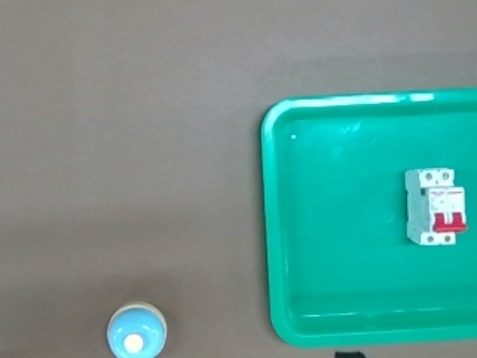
Input: What is the distance between the camera and the white circuit breaker seen at x=434, y=198, in centimetres? Round it.
Output: Its depth is about 57 cm.
Input: i need the depth for the green tray seen at x=349, y=280
Measure in centimetres. Round it.
Output: 63 cm from the camera.
Input: Tell me how wide the white circuit breaker seen at x=434, y=198 is. Measure in centimetres. Round it.
Output: It measures about 6 cm.
